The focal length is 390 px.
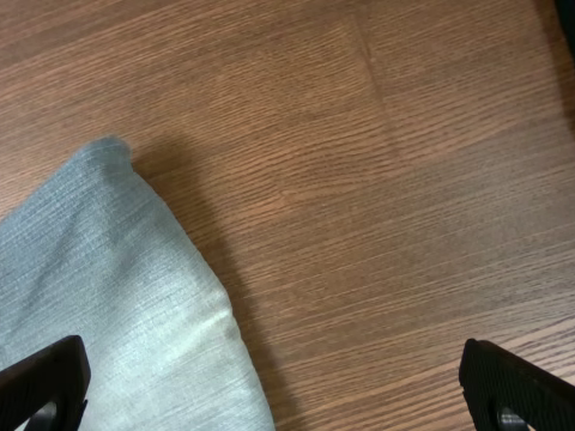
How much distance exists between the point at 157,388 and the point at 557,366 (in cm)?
23.7

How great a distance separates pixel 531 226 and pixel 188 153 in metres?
0.21

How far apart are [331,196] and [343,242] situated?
0.03 metres

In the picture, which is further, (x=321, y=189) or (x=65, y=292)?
(x=321, y=189)

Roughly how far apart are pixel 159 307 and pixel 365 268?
0.399 ft

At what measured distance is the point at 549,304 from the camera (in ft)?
0.77

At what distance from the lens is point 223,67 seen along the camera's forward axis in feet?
0.80

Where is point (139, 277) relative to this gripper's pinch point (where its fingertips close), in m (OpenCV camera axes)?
(-0.077, -0.002, 0.111)

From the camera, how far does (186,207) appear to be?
0.24m

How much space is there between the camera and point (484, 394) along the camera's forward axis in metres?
0.09

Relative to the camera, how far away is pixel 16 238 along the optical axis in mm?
193

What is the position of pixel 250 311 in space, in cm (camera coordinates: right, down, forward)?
(-2.2, 5.9, 23.8)

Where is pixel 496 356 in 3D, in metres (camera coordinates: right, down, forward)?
(0.044, 0.030, 0.082)

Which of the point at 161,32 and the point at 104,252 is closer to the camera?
the point at 104,252

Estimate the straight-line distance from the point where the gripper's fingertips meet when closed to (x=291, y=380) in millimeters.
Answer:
156

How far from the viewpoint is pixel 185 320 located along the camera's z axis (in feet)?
0.70

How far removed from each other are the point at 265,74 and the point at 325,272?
0.13 m

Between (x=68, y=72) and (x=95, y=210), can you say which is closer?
(x=95, y=210)

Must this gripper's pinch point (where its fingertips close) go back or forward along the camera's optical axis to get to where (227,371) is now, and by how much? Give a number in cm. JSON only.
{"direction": "forward", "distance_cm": 12.2}

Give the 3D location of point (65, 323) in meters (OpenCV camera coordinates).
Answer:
(-0.119, 0.058, 0.205)

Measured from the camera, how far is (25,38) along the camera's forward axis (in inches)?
9.73

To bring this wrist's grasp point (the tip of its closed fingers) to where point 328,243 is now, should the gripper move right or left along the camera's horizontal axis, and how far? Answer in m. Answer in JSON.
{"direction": "right", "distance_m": 0.027}

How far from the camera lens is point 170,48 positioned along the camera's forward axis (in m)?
0.24

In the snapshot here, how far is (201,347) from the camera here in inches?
8.56

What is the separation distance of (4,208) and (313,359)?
21.8cm
